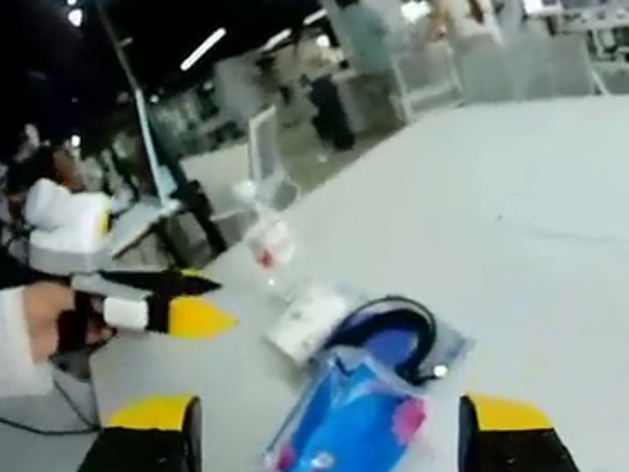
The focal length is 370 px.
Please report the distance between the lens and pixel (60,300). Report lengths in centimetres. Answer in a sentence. From the viewpoint of this photo, pixel (60,300) is 23.8 centimetres away.
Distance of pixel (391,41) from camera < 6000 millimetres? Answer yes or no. Yes
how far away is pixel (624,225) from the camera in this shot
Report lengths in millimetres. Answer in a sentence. Pixel (624,225) lies at roughly 333 millimetres from the camera.
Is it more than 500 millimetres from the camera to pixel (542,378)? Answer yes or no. No
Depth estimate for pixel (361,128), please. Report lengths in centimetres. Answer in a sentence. The range from the camera to pixel (361,128) is 407.6 centimetres.
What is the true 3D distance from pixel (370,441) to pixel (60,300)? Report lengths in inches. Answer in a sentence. The Euclidean distance from pixel (370,441) to pixel (60,300) measures 10.4 inches.
